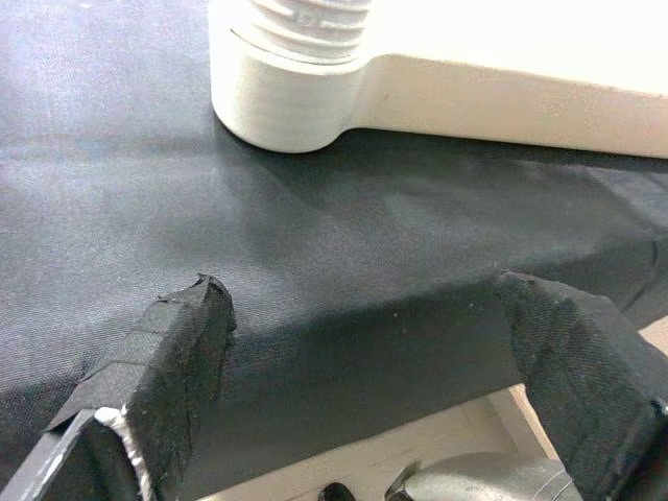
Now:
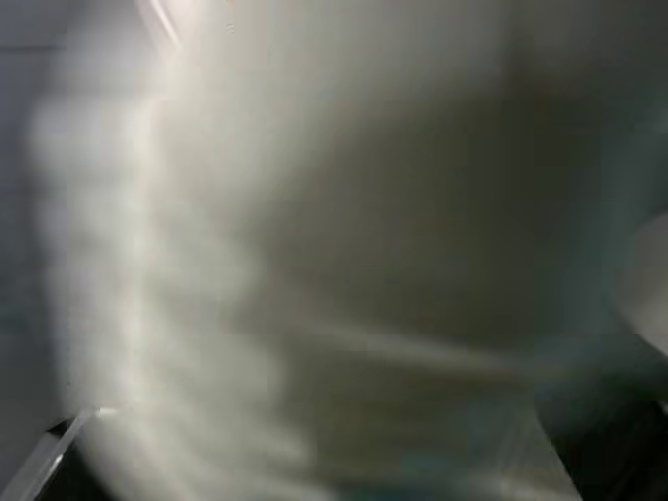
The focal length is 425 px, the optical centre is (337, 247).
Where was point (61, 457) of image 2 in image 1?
on the gripper
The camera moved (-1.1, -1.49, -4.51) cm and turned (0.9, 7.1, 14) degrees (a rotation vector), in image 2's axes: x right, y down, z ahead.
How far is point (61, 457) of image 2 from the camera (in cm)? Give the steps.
Match in image 1: it moves with the camera, so can't triangulate
Depth by eye ≈ 6.5 cm
